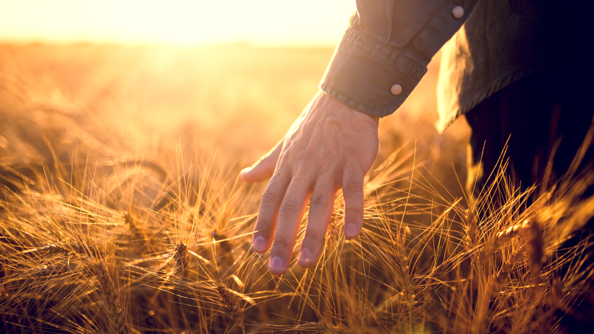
The estimated width of the rolled sleeve cuff near (x=369, y=74) is 4 inches.
The rolled sleeve cuff near (x=369, y=74) sits 13 inches from the camera.
